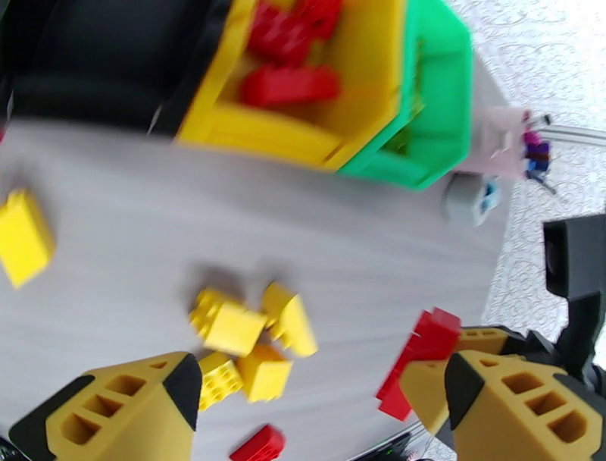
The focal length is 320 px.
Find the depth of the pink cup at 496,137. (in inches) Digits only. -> 12.2
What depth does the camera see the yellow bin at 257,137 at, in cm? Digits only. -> 17.9
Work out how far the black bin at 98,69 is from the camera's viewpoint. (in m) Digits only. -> 0.139
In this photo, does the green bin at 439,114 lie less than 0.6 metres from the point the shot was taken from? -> Yes
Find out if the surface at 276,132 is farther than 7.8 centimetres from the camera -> Yes
